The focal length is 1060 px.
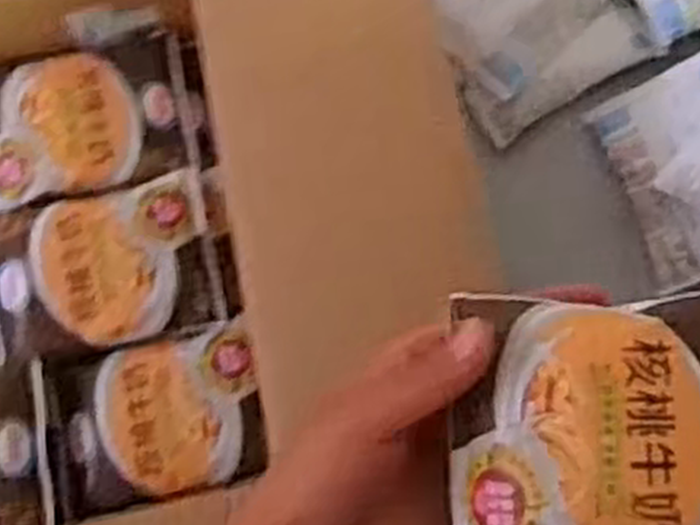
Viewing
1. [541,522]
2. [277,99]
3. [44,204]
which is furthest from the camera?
[44,204]

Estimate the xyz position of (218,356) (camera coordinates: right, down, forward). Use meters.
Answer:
(-0.078, 0.055, 0.653)

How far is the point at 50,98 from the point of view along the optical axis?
2.224 ft

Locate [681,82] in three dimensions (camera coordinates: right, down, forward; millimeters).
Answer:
(211, -114, 654)

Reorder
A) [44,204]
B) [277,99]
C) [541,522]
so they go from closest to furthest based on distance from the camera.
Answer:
1. [541,522]
2. [277,99]
3. [44,204]

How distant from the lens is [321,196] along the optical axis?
59.3cm

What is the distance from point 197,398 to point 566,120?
0.29 m

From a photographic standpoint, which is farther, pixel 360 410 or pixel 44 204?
pixel 44 204

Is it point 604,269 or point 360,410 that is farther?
point 604,269

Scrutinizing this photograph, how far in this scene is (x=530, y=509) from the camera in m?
0.38

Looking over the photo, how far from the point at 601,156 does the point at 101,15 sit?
33.4 cm

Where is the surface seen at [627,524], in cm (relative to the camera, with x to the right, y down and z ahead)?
(9.4, 8.8, 36.3)

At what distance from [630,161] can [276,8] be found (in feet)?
0.81

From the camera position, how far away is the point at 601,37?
2.246 ft

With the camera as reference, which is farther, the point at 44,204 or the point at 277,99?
the point at 44,204

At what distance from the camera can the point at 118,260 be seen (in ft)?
2.13

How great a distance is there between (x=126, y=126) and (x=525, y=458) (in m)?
0.39

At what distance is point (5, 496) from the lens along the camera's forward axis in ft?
2.09

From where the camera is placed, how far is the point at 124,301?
25.47 inches

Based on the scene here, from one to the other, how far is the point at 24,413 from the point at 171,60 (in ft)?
0.76

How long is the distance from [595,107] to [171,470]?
34.6 centimetres

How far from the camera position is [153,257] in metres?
0.65

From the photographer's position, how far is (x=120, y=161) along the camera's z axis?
673mm
